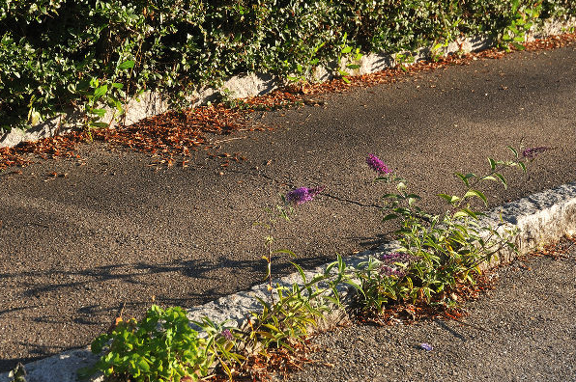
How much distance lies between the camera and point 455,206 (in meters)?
4.55

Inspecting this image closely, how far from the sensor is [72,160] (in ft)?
16.1

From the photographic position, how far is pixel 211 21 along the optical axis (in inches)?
225

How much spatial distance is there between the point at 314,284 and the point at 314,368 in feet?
1.63

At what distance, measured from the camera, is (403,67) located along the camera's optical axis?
7.46 meters

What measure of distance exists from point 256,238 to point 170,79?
1963mm

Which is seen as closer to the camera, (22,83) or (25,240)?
(25,240)

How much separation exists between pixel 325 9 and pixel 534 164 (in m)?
2.20

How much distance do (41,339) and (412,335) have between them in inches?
66.1

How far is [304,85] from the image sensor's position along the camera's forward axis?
6645mm

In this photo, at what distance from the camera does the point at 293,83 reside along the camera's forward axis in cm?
656

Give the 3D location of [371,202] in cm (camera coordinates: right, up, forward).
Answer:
(52, -7, 462)

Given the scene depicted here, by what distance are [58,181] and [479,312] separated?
2664 mm

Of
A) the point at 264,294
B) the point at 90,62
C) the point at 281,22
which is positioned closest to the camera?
the point at 264,294

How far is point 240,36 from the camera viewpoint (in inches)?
228

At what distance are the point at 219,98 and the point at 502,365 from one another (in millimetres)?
3545

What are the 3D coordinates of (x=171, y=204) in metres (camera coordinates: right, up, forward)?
(-0.71, -0.08, 4.40)

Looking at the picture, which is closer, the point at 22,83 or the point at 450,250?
the point at 450,250

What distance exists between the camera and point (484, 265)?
4054 mm

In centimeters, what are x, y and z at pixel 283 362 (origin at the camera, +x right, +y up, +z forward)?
(-2, -74, 317)

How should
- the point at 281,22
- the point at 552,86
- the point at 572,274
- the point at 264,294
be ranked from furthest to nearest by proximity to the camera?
1. the point at 552,86
2. the point at 281,22
3. the point at 572,274
4. the point at 264,294

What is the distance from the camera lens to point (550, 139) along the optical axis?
5.84 metres

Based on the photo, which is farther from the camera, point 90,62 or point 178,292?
point 90,62
